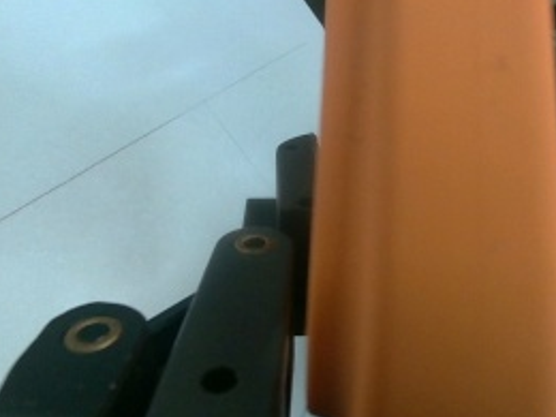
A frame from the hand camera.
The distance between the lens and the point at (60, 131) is 22.8 cm.
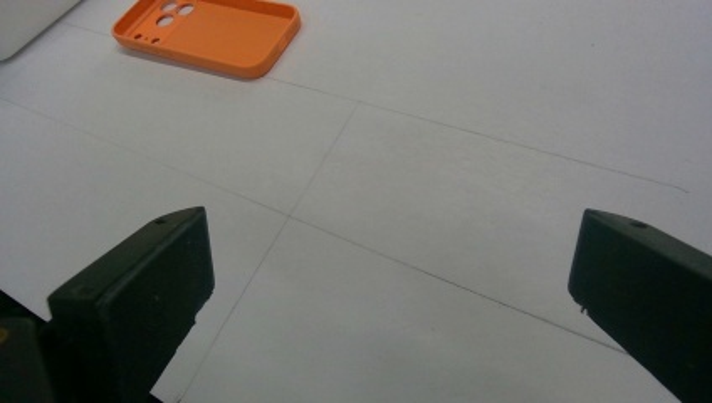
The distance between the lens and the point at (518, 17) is 26.5 cm.
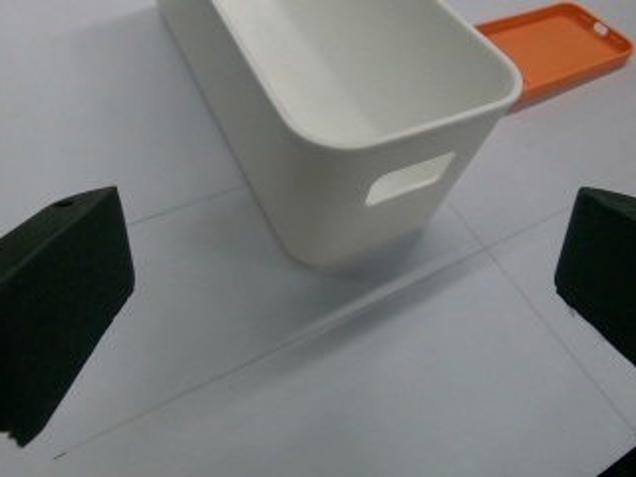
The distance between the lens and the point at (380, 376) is 19.3 cm.
